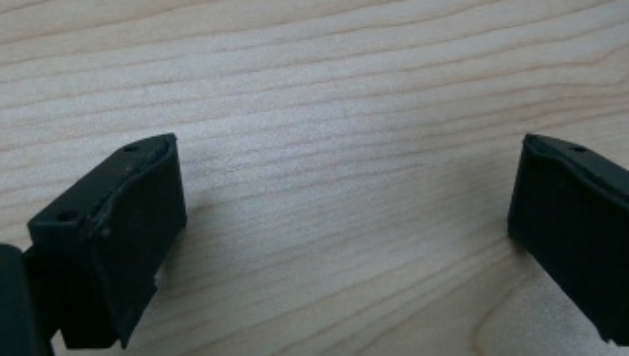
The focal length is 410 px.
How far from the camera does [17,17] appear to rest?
12.8 cm

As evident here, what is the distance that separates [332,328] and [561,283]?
0.162 feet

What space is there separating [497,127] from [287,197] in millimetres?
62

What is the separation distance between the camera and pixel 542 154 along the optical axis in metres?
0.083

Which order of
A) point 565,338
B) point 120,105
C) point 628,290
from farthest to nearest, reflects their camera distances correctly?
point 120,105, point 565,338, point 628,290

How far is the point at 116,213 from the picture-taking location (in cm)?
6.9

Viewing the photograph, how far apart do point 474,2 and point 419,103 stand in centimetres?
4.4

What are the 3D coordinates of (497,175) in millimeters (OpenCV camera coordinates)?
(49, -1, 109)

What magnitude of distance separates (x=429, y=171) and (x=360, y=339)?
0.046 m

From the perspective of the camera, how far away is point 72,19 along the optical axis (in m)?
0.128

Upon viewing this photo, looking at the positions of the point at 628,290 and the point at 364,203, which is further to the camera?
the point at 364,203

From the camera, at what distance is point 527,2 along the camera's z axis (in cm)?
13.1

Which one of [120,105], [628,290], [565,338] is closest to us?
[628,290]

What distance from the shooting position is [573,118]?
114 millimetres

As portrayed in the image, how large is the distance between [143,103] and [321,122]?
0.167 ft

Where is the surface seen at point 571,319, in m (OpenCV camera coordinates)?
(0.060, 0.033, 0.096)

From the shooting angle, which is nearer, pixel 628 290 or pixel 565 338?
pixel 628 290

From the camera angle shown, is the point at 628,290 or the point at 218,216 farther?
the point at 218,216

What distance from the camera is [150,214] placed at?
0.079 metres

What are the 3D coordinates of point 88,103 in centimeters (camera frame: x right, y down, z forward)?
(-6.4, -2.1, 11.7)

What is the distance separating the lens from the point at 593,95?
117 mm

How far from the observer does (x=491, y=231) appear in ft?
0.339

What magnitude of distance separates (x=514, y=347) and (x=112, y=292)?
85 mm
